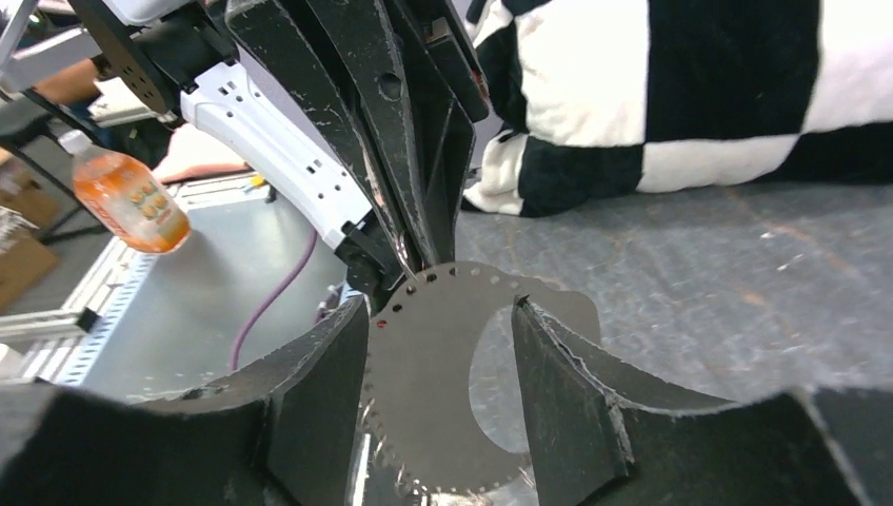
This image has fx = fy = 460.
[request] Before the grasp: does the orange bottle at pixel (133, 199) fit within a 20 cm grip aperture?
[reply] yes
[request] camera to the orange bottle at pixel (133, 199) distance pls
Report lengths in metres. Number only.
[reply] 0.644
